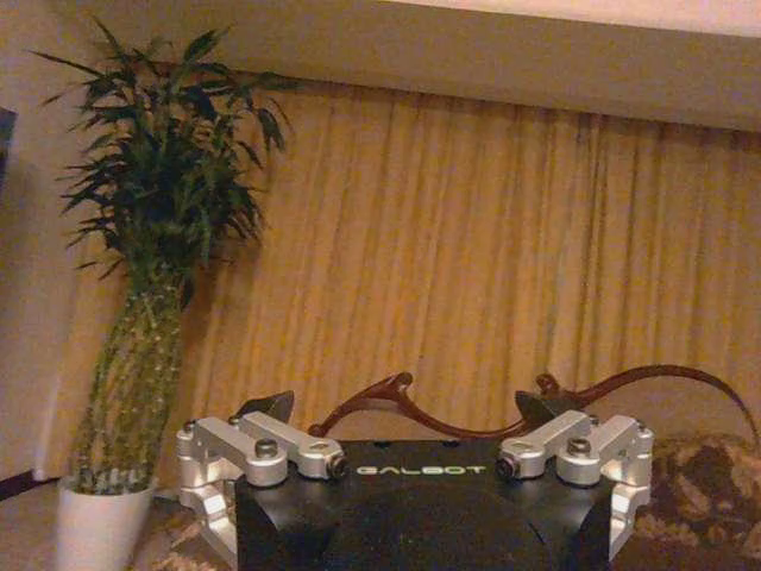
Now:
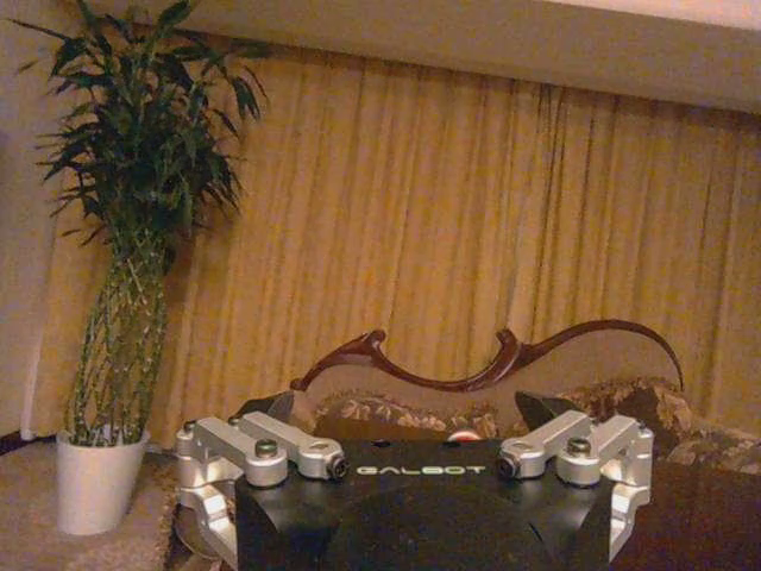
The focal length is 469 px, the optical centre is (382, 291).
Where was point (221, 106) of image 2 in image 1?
[247, 139]
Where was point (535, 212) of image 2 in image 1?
[576, 247]
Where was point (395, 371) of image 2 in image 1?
[423, 418]
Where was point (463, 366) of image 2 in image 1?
[499, 416]
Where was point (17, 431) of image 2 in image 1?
[28, 471]
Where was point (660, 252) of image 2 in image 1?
[718, 292]
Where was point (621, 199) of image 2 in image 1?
[671, 233]
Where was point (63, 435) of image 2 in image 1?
[66, 480]
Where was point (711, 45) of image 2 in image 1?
out of view
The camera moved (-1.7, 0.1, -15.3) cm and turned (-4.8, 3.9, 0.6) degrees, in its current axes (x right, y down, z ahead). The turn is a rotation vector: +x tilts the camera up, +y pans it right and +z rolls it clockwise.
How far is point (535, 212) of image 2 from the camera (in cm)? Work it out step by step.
Match in image 1: (576, 247)
Lens distortion: small
Without the rotation = (576, 247) rotated by (4.8, -3.9, -0.6) degrees = (541, 207)
Disparity in x = 541 − 535 = 6 px, too small to triangulate
Estimated depth ≈ 257.8 cm
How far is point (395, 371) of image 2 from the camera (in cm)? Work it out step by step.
Match in image 1: (423, 418)
Lens distortion: small
Without the rotation = (423, 418) rotated by (4.8, -3.9, -0.6) degrees = (392, 376)
Disparity in y = 376 − 371 = 5 px, too small to triangulate
Estimated depth ≈ 201.5 cm
